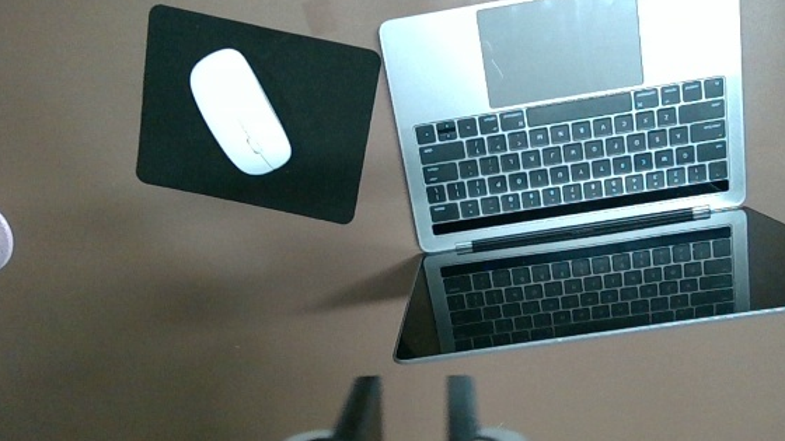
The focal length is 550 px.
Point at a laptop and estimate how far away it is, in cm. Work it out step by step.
Pixel: (572, 114)
Edge pixels: (400, 142), (740, 86)
Apparent span = sqrt((740 - 400)^2 + (142 - 86)^2) = 345 px
Real span ≈ 30.1 cm
Depth = focal length * real span / apparent span = 550 * 30.1 / 345 = 48.0 cm
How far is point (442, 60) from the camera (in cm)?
46.9
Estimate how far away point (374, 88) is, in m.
0.482
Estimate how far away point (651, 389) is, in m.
0.549
